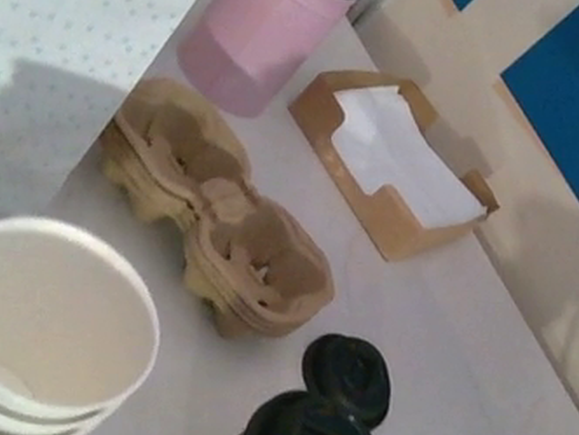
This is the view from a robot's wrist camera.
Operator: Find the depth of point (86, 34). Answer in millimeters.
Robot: Approximately 363 millimetres.
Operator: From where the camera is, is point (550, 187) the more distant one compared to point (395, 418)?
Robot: Yes.
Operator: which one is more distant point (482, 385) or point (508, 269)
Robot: Point (508, 269).
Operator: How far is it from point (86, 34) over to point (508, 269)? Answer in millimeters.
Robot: Approximately 685 millimetres.
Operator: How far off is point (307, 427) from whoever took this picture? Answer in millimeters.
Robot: Approximately 347 millimetres.
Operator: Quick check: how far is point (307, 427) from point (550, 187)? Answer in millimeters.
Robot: Approximately 628 millimetres.
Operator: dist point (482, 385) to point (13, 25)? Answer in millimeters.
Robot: Approximately 552 millimetres.
